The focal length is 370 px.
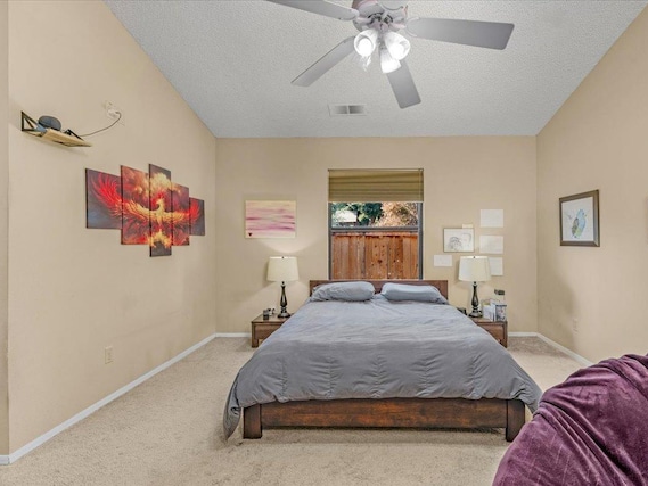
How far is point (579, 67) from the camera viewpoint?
356 cm

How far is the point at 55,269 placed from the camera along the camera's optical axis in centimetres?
233

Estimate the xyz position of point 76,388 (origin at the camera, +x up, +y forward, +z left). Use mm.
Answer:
(-990, 2485, 1680)

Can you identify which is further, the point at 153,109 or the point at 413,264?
the point at 413,264

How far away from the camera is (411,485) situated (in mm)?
1858

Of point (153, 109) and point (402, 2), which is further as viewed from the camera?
point (153, 109)

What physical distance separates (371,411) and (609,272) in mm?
2646

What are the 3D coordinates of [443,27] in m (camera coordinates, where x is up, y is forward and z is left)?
(1.12, 1.94, -0.62)

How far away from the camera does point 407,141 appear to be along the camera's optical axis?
480cm

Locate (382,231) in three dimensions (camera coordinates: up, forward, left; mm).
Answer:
(152, 4990, -775)

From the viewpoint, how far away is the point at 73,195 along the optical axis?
2.50 m

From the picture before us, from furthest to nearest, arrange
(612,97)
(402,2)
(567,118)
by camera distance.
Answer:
1. (567,118)
2. (612,97)
3. (402,2)

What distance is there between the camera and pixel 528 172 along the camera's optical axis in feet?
15.5

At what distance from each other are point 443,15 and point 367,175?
218cm

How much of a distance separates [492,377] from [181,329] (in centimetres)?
306

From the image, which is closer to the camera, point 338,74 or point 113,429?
point 113,429

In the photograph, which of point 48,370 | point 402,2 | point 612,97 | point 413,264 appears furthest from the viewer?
point 413,264

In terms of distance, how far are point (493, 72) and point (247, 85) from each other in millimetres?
2432

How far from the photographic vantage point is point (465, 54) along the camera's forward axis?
11.1 ft

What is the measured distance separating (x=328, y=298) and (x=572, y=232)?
2678 millimetres

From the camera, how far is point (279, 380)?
2.26 metres

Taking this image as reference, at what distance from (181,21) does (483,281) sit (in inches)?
165

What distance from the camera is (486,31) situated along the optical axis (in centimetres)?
190
